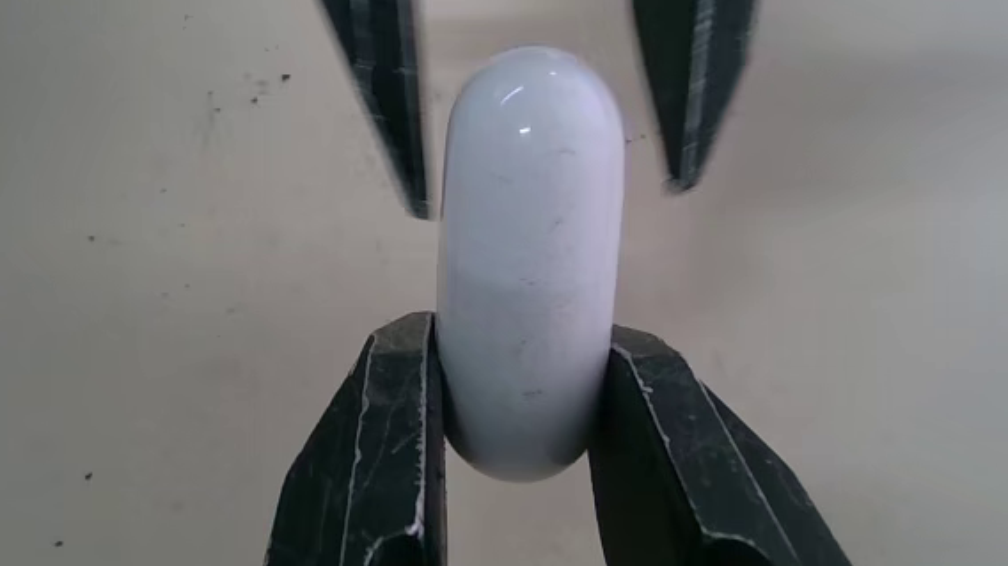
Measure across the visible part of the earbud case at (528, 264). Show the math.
True span ≈ 2.0 cm
Edges: (438, 258), (615, 270)
Span in pixels = √((615 - 438)² + (270 - 258)²) = 177 px
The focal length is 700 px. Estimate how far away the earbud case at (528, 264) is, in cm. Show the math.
Depth = focal length · true span / span in pixels = 700 · 2.0 / 177 = 7.9 cm
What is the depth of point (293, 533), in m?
0.060
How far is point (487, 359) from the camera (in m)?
0.077
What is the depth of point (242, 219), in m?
0.158
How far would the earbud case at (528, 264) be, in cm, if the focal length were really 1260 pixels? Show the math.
Depth = focal length · true span / span in pixels = 1260 · 2.0 / 177 = 14.2 cm
